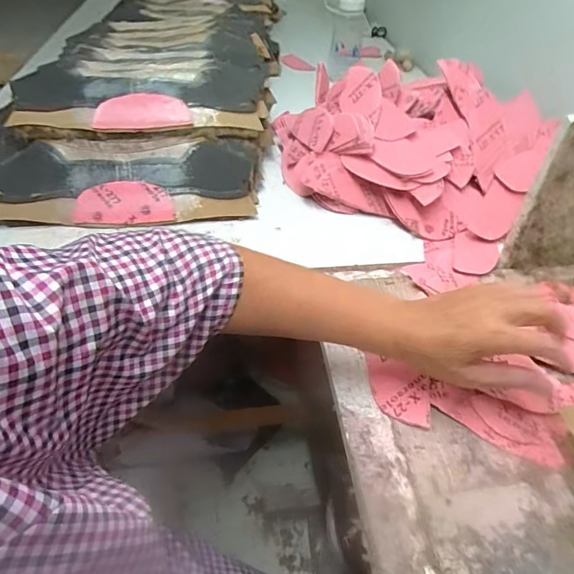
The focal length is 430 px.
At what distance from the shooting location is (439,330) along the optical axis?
1.143 ft

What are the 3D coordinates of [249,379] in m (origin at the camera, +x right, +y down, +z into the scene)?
(-0.109, 0.270, 1.250)

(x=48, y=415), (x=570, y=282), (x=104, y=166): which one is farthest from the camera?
(x=104, y=166)

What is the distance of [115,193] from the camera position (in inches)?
22.97

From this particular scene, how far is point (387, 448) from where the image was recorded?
14.93 inches

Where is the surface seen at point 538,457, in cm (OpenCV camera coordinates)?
(21.7, 14.7, 36.8)

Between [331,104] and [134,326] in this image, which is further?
[331,104]

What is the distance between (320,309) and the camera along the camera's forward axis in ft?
1.210

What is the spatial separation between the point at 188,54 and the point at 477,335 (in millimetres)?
688

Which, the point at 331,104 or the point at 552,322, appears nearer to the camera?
the point at 552,322

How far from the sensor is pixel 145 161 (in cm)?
59.7

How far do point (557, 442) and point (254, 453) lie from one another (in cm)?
84.6

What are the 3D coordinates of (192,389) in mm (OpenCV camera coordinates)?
(-266, 287, 1199)

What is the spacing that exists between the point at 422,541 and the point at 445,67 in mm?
602

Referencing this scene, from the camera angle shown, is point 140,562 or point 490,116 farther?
point 490,116

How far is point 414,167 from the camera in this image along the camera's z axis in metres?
0.591

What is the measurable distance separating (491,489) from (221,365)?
3.152 ft

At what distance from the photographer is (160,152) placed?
60.1 centimetres

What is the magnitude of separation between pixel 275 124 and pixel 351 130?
0.834ft

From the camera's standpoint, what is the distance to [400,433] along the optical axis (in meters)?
0.387

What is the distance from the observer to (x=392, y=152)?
0.607m

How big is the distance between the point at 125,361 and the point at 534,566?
33.2cm

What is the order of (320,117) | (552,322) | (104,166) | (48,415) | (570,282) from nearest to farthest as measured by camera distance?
(48,415) < (552,322) < (570,282) < (104,166) < (320,117)
